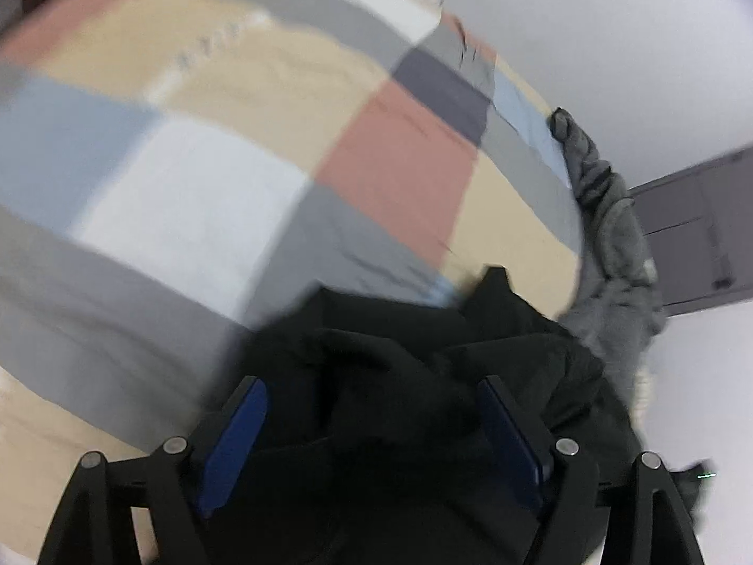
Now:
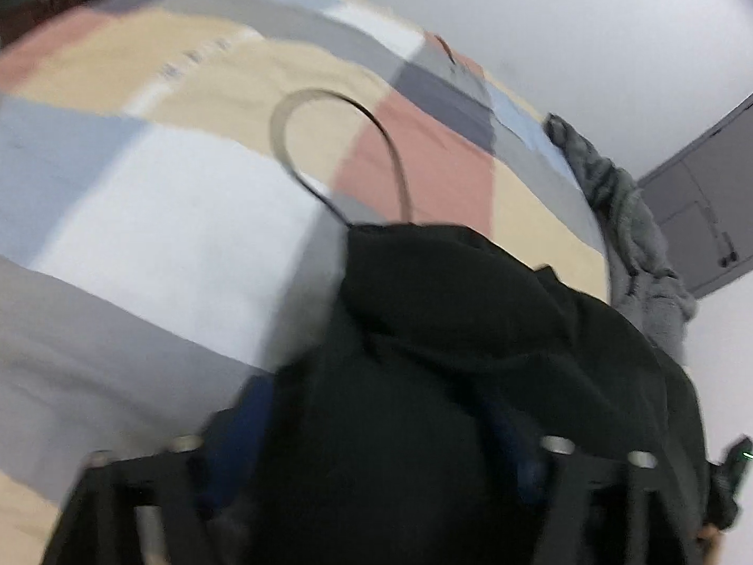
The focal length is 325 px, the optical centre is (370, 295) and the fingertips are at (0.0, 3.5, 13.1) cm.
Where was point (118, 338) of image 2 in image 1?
[135, 294]
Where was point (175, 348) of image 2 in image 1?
[178, 304]
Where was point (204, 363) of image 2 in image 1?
[200, 315]
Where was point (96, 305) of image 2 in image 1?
[117, 267]
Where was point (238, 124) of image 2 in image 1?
[237, 114]
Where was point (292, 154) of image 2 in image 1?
[282, 144]
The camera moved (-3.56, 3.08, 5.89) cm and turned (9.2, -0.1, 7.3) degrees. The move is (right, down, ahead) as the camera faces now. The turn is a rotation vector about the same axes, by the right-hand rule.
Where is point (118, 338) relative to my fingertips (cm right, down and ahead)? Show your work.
Match in image 1: (135, 294)
Lens distortion: large, but it has little effect on this depth
With the camera's turn undone = (135, 294) rotated by (-9.2, 0.1, -7.3) degrees = (136, 377)
Parallax in y = 377 − 338 = 39 px
Pixels from centre = 377 − 295 = 82 px
Depth = (focal length × move down − pixels from centre × move ahead) ÷ parallax = (325 × 3.08 − 82 × 5.89) ÷ 39 = (1001 − 482.98) ÷ 39 = 518.02 ÷ 39 = 13.3 cm
Right of the camera ≈ -13.4 cm
Down from the camera ≈ 2.3 cm
Offset = (right, down, depth) − fingertips = (-13.4, 2.3, 13.3) − (0.0, 3.5, 13.1) = (-13.4, -1.2, 0.2) cm
Between the fingers? no
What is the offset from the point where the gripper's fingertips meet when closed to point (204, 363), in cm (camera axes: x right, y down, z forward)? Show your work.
Match in image 1: (200, 315)
Lens distortion: large, but it has little effect on this depth
With the camera's turn undone = (200, 315) rotated by (-9.2, 0.1, -7.3) degrees = (203, 390)
Parallax in y = 390 − 363 = 27 px
Pixels from centre = 390 − 295 = 95 px
Depth = (focal length × move down − pixels from centre × move ahead) ÷ parallax = (325 × 3.08 − 95 × 5.89) ÷ 27 = (1001 − 559.55) ÷ 27 = 441.45 ÷ 27 = 16.3 cm
Right of the camera ≈ -9.3 cm
Down from the camera ≈ 3.9 cm
Offset = (right, down, depth) − fingertips = (-9.3, 3.9, 16.3) − (0.0, 3.5, 13.1) = (-9.3, 0.4, 3.2) cm
Between the fingers? no
